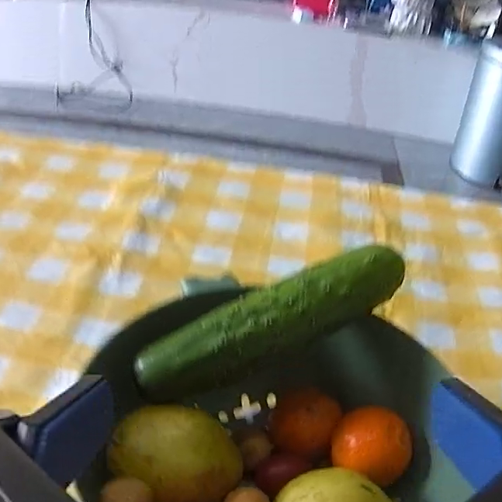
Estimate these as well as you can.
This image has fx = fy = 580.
Input: If the image is turned a quarter turn clockwise, does the yellow-green pear end up lower or higher than the cucumber?
Output: higher
Input: A bar sliding in from the left side of the image would reach which one last, the yellow-green pear or the cucumber?
Output: the cucumber
